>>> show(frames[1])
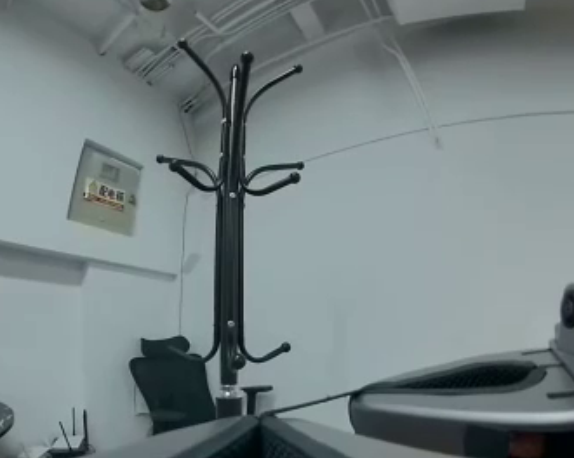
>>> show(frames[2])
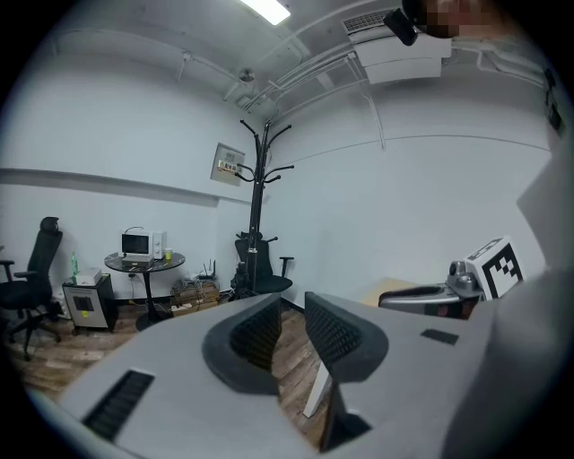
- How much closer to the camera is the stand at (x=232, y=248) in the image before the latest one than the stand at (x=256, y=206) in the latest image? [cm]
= 23
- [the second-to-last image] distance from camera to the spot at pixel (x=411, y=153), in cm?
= 141
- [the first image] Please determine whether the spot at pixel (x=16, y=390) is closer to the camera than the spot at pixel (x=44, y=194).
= yes
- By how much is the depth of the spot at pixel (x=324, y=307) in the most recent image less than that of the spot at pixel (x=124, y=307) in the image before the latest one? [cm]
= 130
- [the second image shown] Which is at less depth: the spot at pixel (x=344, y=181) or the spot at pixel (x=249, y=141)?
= spot at pixel (x=344, y=181)
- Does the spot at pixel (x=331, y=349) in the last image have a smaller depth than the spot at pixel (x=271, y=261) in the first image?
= yes
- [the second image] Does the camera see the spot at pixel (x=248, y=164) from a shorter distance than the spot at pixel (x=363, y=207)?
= no
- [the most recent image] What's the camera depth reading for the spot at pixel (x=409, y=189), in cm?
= 96
